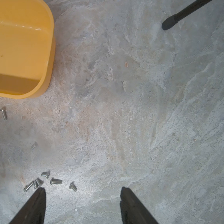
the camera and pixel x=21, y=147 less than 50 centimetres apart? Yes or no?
yes
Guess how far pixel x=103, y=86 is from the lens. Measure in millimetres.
I'd say 291 millimetres.
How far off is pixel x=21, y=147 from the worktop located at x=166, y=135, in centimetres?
Somewhere around 30.9 centimetres.
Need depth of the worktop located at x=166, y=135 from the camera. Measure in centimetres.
31.1 centimetres, roughly.
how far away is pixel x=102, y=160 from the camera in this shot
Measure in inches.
11.1 inches, roughly.
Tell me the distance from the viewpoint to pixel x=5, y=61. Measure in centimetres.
Looks like 25.2 centimetres.
